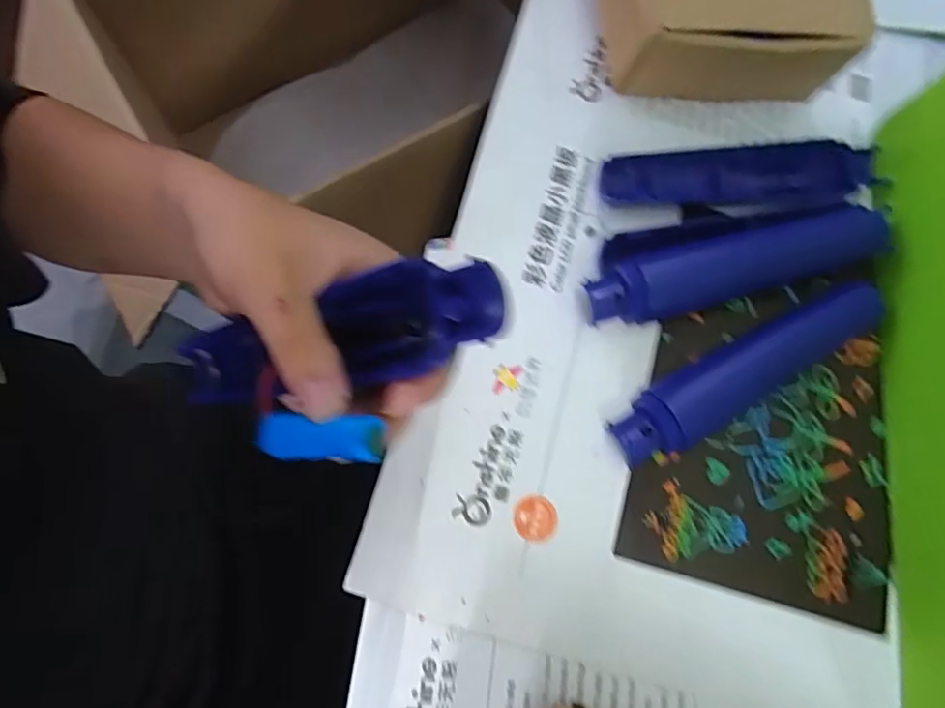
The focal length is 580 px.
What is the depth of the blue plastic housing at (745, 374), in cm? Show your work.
Endpoints: (617, 448), (880, 295)
Real span ≈ 16.5 cm
Apparent span = √((880 - 617)² + (448 - 295)²) = 304 px
Distance from the camera = focal length · real span / apparent span = 580 · 16.5 / 304 = 31.5 cm
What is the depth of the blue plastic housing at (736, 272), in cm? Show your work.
Endpoints: (587, 306), (887, 223)
Real span ≈ 17.4 cm
Apparent span = √((887 - 587)² + (306 - 223)²) = 311 px
Distance from the camera = focal length · real span / apparent span = 580 · 17.4 / 311 = 32.5 cm
